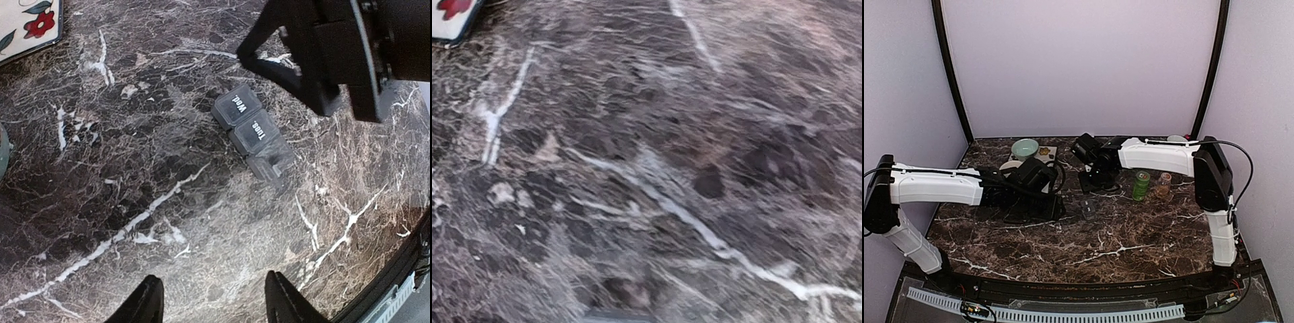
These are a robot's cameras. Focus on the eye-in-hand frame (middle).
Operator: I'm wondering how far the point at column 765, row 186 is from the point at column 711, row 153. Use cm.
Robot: Somewhere around 3.2 cm.
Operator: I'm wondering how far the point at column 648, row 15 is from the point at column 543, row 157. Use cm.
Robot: Somewhere around 9.5 cm.
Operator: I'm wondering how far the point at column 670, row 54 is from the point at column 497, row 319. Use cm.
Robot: Somewhere around 17.7 cm.
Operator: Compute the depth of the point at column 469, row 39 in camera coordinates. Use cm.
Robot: I'd say 18.1 cm.
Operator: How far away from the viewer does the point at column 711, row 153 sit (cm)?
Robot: Estimated at 16.1 cm.
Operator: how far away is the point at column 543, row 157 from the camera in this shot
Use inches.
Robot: Around 6.6 in.
